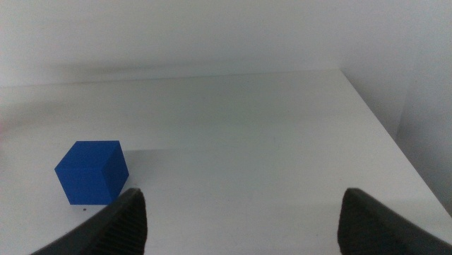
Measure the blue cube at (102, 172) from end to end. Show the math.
Real size ≈ 7.5 cm
Opposite edges: (56, 172), (128, 172)
Apparent size = 128 - 56 = 72 px
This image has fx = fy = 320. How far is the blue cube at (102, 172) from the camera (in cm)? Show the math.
Depth = focal length * real size / apparent size = 320 * 7.5 / 72 = 33.3 cm
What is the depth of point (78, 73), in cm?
62.8
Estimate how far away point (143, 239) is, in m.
0.115
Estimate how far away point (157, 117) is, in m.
0.500
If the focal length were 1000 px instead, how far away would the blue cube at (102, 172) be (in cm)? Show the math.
Depth = focal length * real size / apparent size = 1000 * 7.5 / 72 = 104.2 cm
